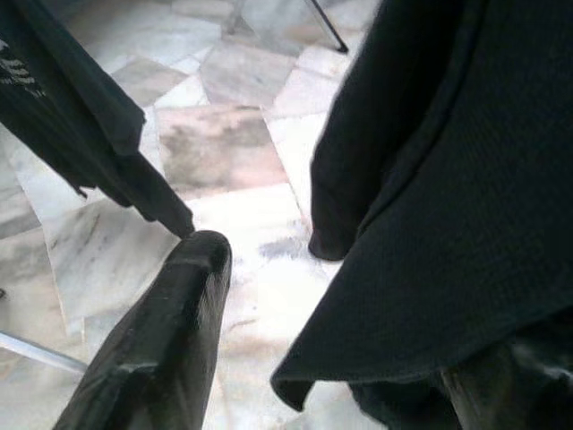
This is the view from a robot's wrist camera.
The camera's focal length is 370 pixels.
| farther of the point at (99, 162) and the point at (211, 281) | The point at (99, 162). |
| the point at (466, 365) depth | 6.8 centimeters. |
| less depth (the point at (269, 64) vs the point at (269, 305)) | The point at (269, 305). |
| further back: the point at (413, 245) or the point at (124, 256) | The point at (124, 256). |
